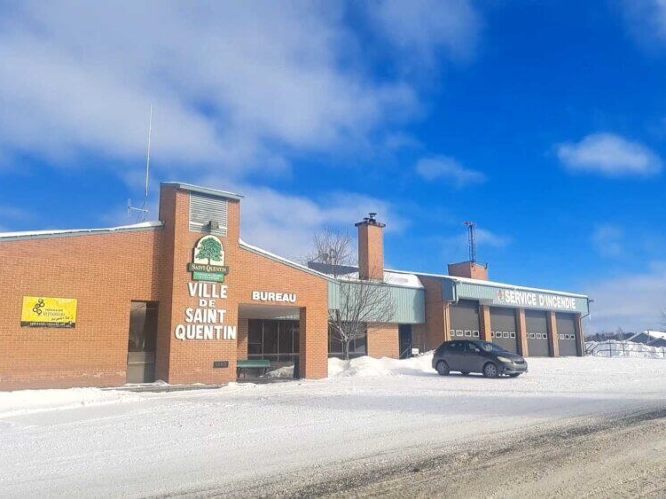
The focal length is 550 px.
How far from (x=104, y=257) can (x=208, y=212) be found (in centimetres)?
380

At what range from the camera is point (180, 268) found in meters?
19.3

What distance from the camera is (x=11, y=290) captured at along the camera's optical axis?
16739 millimetres

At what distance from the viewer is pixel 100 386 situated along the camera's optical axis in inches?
705

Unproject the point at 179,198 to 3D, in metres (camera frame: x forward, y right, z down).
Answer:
(19.74, -5.30, -1.75)

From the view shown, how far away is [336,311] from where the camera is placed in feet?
89.5

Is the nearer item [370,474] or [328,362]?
[370,474]

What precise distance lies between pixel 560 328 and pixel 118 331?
32797mm

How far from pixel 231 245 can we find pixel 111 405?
7780mm

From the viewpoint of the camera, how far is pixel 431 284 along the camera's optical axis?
32.4 m

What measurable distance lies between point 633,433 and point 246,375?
60.1ft

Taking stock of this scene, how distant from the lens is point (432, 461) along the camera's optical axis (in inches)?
270

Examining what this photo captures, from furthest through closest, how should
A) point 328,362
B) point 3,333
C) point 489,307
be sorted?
point 489,307, point 328,362, point 3,333

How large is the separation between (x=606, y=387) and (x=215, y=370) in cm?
1274

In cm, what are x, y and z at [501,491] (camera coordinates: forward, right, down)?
(553, 171, 246)

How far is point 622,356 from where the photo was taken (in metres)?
41.2

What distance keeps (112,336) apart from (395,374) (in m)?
11.1

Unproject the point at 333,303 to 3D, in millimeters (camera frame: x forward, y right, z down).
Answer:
(27008, 68, 2634)

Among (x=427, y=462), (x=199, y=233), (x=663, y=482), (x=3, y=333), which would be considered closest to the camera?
(x=663, y=482)

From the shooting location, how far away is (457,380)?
64.2ft

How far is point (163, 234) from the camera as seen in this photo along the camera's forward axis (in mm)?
19793

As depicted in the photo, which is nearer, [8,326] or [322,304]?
[8,326]

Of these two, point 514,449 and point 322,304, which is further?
point 322,304
